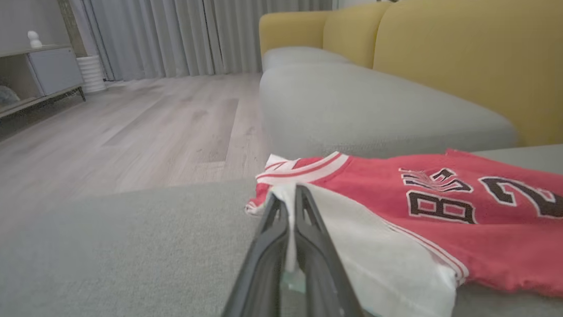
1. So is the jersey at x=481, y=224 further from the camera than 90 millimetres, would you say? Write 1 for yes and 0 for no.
1
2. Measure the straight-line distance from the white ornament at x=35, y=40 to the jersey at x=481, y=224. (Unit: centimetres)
~304.6 centimetres.
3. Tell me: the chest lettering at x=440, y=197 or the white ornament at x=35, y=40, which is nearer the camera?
The chest lettering.
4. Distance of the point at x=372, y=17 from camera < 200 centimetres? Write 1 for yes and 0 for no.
1
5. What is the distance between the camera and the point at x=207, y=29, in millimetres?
~3174 millimetres.
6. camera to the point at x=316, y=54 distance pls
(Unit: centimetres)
~191.9 centimetres.
